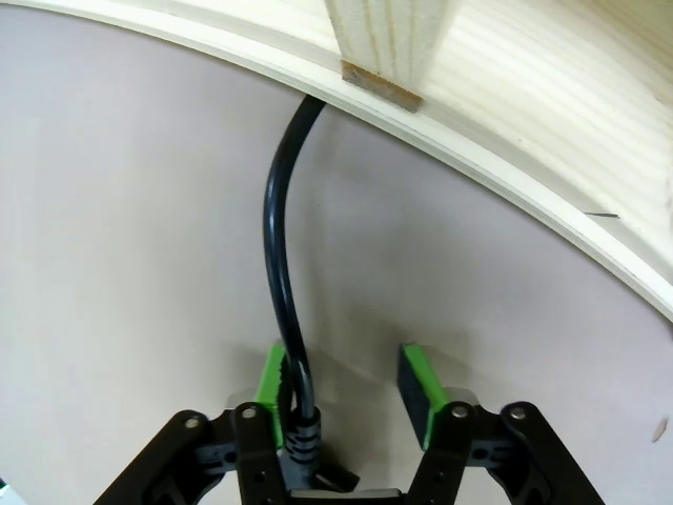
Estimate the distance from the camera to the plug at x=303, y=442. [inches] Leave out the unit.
5.2
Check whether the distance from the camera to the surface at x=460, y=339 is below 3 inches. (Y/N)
N
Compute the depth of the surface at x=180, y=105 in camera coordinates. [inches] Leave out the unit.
5.9
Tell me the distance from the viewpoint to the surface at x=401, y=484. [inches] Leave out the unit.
6.5
